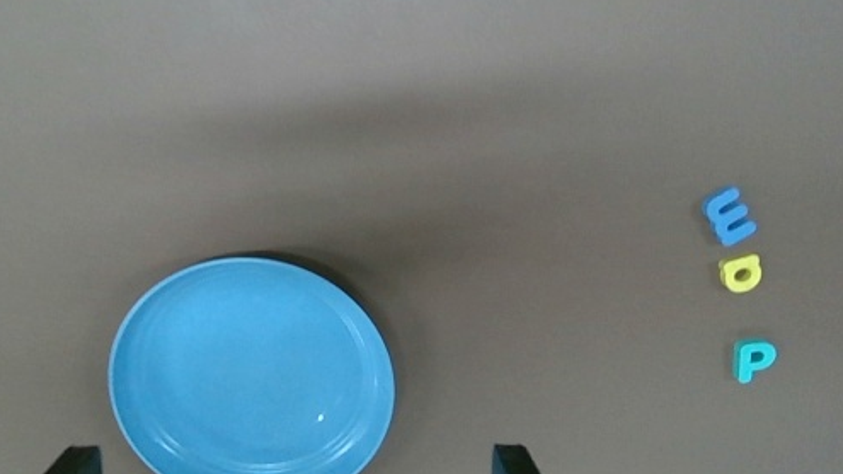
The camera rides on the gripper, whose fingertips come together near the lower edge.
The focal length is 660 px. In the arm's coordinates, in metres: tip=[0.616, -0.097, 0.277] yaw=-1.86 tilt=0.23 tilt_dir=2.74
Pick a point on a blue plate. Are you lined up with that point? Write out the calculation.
Blue plate: at (254, 391)
Going straight down, the gripper lands at: (335, 169)
Offset right in the image ≈ -0.061 m
Offset up in the image ≈ -0.162 m
Image right, in the arm's axes = (cos(yaw), sin(yaw)) = (cos(-1.86), sin(-1.86)) = (-0.285, -0.958)
Image up, in the arm's axes = (-sin(yaw), cos(yaw)) = (0.958, -0.285)
Move = offset right × image right + offset up × image up = -0.061 × (-0.285, -0.958) + (-0.162) × (0.958, -0.285) = (-0.138, 0.105) m
New position = tip + move = (0.616, -0.097) + (-0.138, 0.105) = (0.478, 0.008) m
Distance to move = √((-0.138)² + 0.105²) = 0.173 m
Lined up (within 0.02 m)? 0.173 ≥ 0.02, so no
